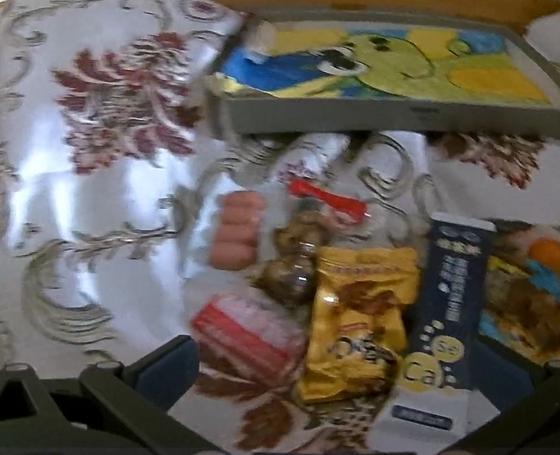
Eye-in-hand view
1. Is the flowered cloth located at (64, 184) set back farther from the camera than the yellow packet located at (359, 326)?
Yes
2. Distance from camera to the spot at pixel (241, 180): does it exceed 900 millimeters?
No
3. Along the viewing direction, how far away is the gray tray located at (399, 121) in millimeters? Just the number.
347
4. I'd like the distance from the camera to the shiny cloth located at (46, 161). (Unit: millimeters) Just the number.
283
